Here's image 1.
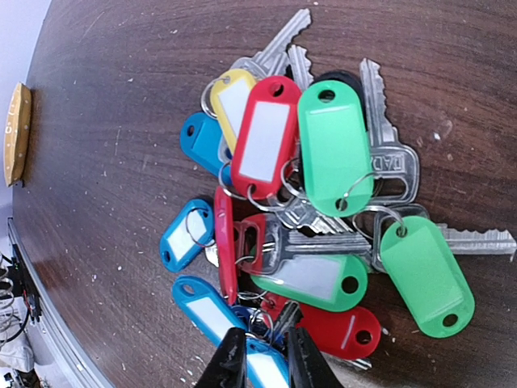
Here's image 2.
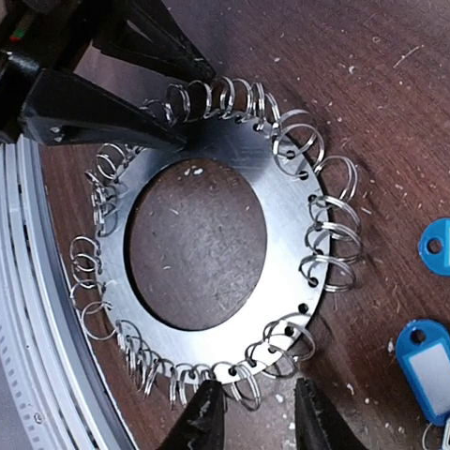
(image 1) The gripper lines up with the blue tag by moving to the left.
